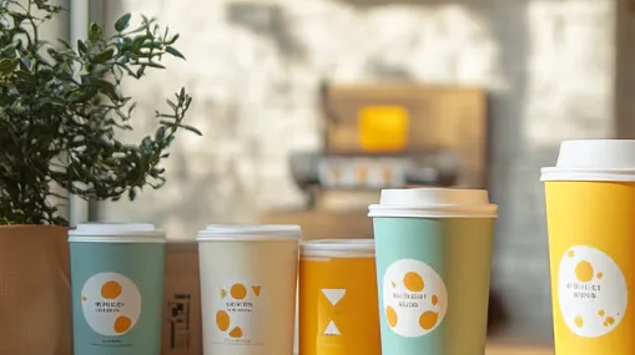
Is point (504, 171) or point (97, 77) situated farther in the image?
point (504, 171)

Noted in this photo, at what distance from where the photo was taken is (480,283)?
41.1 inches

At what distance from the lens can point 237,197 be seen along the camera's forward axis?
3.98 metres

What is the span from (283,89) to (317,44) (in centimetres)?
18

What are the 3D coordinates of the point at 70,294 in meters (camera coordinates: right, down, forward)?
(-0.23, 0.11, 1.24)

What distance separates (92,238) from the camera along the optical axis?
1.14m

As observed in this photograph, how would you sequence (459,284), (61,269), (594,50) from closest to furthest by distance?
(459,284)
(61,269)
(594,50)

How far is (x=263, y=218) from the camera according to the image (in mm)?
3668

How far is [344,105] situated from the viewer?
12.8 ft

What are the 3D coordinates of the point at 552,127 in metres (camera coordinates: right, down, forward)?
(0.71, -0.15, 3.79)

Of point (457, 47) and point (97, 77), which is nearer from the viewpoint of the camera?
point (97, 77)

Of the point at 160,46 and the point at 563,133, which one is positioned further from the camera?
the point at 563,133

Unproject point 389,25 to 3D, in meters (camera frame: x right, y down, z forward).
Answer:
(0.22, -0.47, 3.92)

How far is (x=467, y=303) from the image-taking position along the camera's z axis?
40.9 inches

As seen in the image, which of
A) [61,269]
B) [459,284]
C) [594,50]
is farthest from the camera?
[594,50]

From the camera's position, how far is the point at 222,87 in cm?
402

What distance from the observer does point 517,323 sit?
3.79 metres

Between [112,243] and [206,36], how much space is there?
9.65 feet

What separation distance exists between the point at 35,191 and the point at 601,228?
545 mm

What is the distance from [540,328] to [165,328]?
2664 millimetres

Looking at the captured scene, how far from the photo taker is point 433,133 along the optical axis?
12.6ft

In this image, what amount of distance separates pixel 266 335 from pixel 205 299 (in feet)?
0.21

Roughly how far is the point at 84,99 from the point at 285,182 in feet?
9.11
